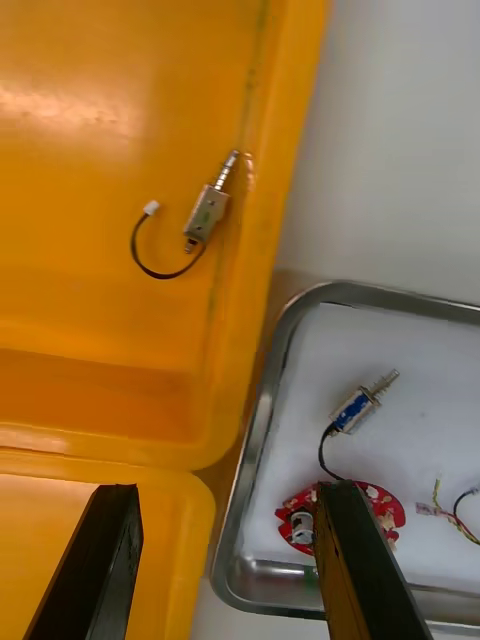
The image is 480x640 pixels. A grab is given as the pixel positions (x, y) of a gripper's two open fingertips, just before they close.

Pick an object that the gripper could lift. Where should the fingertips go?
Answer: [[328, 393], [374, 425]]

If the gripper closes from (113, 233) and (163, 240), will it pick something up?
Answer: Yes

